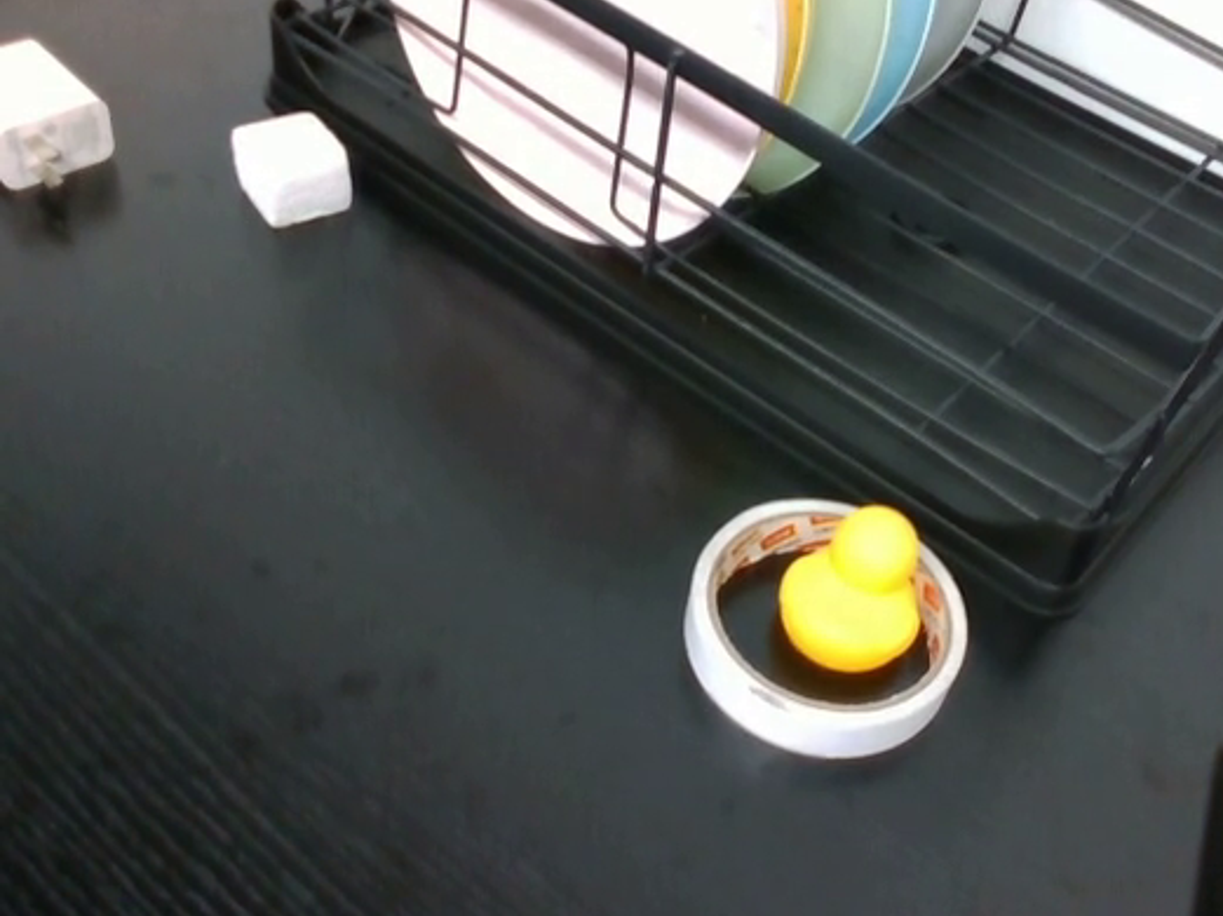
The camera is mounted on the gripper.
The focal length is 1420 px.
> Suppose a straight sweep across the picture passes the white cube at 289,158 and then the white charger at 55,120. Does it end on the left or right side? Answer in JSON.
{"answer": "left"}
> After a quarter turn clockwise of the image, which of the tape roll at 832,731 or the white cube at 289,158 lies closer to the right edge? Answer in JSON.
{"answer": "the white cube"}
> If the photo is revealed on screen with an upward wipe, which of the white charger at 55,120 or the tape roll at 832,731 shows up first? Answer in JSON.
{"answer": "the tape roll"}
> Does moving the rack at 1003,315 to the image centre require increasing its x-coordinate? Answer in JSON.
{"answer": "no"}
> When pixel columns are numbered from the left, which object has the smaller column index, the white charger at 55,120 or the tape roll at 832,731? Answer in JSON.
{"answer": "the white charger"}
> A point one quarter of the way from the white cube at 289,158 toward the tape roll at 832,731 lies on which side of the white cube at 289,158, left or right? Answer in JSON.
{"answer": "right"}
